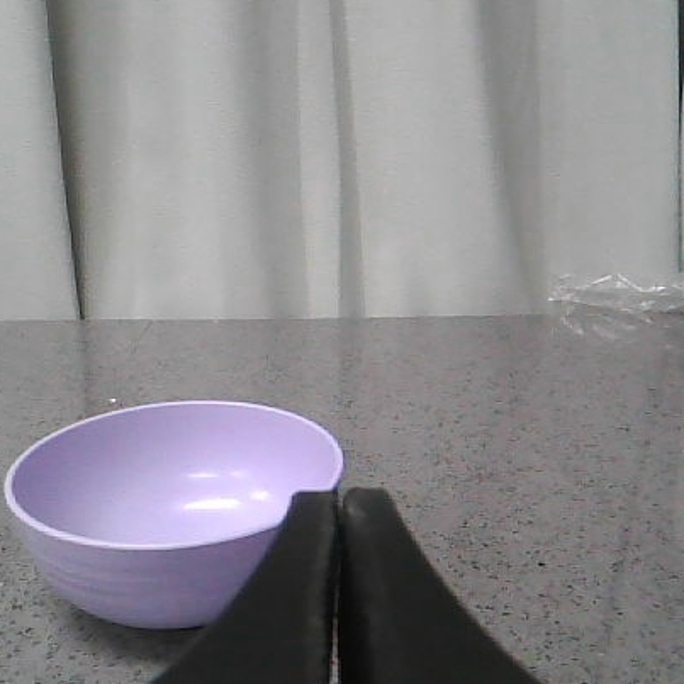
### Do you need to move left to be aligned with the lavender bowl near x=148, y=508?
Yes.

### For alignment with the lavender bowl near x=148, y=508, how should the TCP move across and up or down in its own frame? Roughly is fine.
9 centimeters left, then 14 centimeters down.

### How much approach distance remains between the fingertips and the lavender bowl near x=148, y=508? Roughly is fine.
About 23 centimeters.

